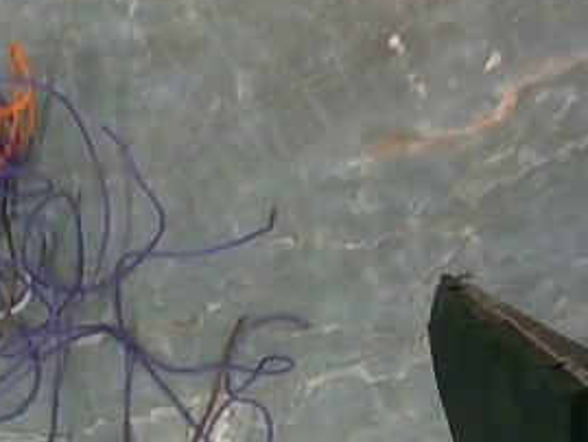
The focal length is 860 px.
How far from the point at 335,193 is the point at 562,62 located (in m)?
0.13

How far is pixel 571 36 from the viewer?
0.42m

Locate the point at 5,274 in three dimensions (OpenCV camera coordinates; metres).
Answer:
(-0.125, 0.023, 0.359)

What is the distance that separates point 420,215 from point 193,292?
0.11 m

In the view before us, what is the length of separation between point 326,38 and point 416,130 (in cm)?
5.9

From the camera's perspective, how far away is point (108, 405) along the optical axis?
14.24 inches

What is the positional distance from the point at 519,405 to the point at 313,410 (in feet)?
0.89

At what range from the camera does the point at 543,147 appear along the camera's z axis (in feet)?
1.36

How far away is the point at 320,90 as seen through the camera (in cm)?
39.7

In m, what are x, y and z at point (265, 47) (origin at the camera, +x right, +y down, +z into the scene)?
(-0.014, -0.080, 0.394)

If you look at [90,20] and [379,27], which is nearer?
[90,20]

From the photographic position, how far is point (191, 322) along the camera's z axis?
0.37 meters

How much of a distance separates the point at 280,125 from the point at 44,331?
0.14 m

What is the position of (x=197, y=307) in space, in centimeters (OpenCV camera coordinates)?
(-4.3, 3.8, 37.4)

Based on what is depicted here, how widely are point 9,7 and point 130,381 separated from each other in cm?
17.5

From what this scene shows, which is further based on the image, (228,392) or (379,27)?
(379,27)

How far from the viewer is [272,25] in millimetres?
396

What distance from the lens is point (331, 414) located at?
38.0 cm

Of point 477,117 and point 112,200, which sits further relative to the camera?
point 477,117

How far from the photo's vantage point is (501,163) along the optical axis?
41.0cm

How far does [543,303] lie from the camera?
40.5 centimetres
